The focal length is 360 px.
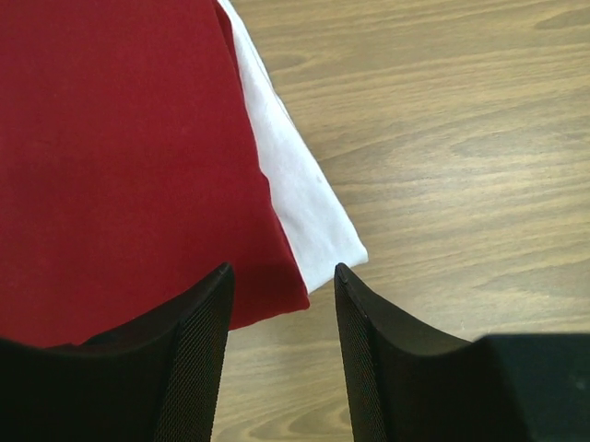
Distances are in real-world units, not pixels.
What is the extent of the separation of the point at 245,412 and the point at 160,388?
198 millimetres

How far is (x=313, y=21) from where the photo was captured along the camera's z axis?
22.1cm

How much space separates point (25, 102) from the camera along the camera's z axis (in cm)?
18.4

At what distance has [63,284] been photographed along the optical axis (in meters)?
0.189

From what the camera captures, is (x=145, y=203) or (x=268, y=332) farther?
(x=268, y=332)

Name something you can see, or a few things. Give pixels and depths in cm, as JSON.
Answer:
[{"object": "red shirt", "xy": [120, 157], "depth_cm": 18.4}]

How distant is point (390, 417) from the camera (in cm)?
6.4

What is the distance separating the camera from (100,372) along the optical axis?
0.050 m

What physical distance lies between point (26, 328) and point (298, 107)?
0.198m

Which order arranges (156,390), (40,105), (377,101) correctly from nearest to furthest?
1. (156,390)
2. (40,105)
3. (377,101)

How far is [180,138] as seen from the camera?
0.603 ft

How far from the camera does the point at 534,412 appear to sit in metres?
0.030

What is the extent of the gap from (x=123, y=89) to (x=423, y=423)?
196 mm

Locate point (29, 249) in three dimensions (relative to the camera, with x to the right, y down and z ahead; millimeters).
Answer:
(-141, 12, 188)

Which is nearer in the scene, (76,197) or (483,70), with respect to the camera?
(76,197)

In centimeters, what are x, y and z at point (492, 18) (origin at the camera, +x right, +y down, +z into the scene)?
(12.3, -13.0, 22.4)

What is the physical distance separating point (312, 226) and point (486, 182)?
12.7 centimetres

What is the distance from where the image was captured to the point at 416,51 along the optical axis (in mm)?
224
